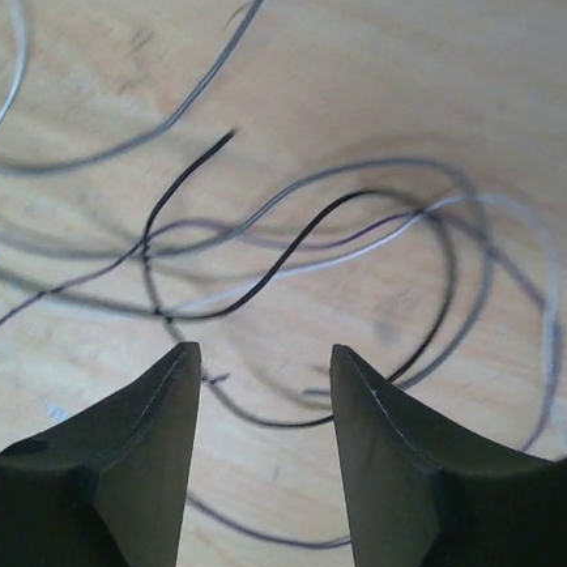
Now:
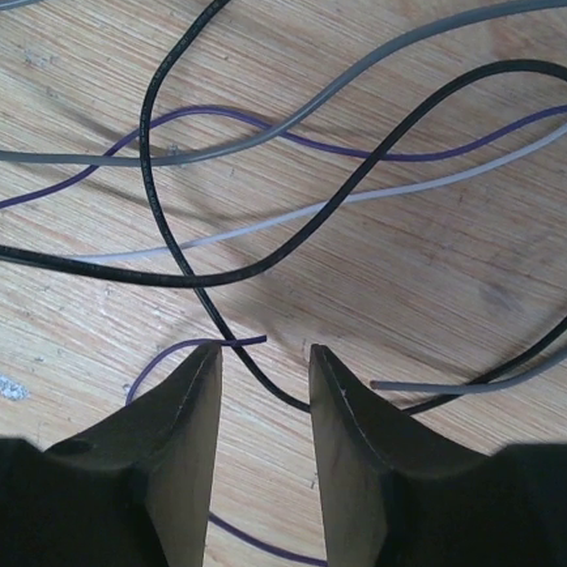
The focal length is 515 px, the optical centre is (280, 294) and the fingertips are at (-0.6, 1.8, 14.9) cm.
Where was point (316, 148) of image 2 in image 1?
[258, 243]
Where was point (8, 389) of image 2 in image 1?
[57, 415]
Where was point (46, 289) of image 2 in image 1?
[87, 341]
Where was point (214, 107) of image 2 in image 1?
[195, 221]
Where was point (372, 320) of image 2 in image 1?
[304, 351]
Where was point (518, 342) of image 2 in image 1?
[400, 362]
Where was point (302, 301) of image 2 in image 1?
[258, 342]
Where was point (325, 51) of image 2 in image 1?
[260, 186]
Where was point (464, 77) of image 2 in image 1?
[344, 198]
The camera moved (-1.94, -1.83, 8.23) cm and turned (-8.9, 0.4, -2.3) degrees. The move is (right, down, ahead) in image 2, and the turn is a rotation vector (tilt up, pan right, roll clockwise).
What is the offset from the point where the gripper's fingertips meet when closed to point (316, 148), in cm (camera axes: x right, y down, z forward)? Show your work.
In image 1: (258, 243)
Lens distortion: small
With the camera's turn undone = (258, 243) rotated by (8.9, -0.4, 2.3) degrees = (257, 159)
Parallax in x = 257 - 316 = -59 px
Pixels from centre = 257 - 280 = -23 px
Depth = (focal length * move right - pixels from centre * move ahead) / parallax = (515 * (-1.94) - (-23) * 8.23) / (-59) = (-999.1 - (-189.29)) / (-59) = -809.81 / (-59) = 13.7 cm
Right of the camera = (x - centre x) * depth / focal length = (316 - 280) * 13.7 / 515 = 1.0 cm
Down from the camera = (y - centre y) * depth / focal length = (148 - 294) * 13.7 / 515 = -3.9 cm
From the fingertips = (right, down, depth) - fingertips = (1.0, -3.9, 13.7) - (-0.6, 1.8, 14.9) = (1.6, -5.7, -1.2) cm
Would closing now pinch that exact spot? no
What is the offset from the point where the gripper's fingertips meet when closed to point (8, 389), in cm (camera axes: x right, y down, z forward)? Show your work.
In image 1: (57, 415)
Lens distortion: small
With the camera's turn undone = (57, 415) rotated by (8.9, -0.4, 2.3) degrees = (55, 324)
Parallax in y = 324 - 389 = -65 px
Pixels from centre = 324 - 294 = 30 px
Depth = (focal length * move down - pixels from centre * move ahead) / parallax = (515 * (-1.83) - 30 * 8.23) / (-65) = (-942.45 - 246.9) / (-65) = -1189.35 / (-65) = 18.3 cm
Right of the camera = (x - centre x) * depth / focal length = (8 - 280) * 18.3 / 515 = -9.7 cm
Down from the camera = (y - centre y) * depth / focal length = (389 - 294) * 18.3 / 515 = 3.4 cm
From the fingertips = (right, down, depth) - fingertips = (-9.7, 3.4, 18.3) - (-0.6, 1.8, 14.9) = (-9.1, 1.6, 3.4) cm
Would closing now pinch that exact spot? no
